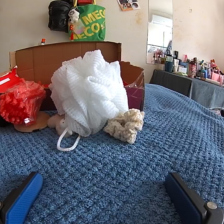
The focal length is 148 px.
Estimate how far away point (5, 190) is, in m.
0.087
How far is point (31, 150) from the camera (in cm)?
13.8
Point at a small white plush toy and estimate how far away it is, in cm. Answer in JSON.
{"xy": [61, 123], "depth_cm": 16.4}
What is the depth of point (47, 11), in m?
1.013
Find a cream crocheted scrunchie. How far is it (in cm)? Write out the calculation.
Location: (125, 126)
Edge pixels: (116, 138), (134, 108)
Apparent size = √((134 - 116)² + (138 - 108)²) = 35 px
Actual size ≈ 3.8 cm
Distance from the camera = focal length · actual size / apparent size = 148 · 3.8 / 35 = 16.1 cm
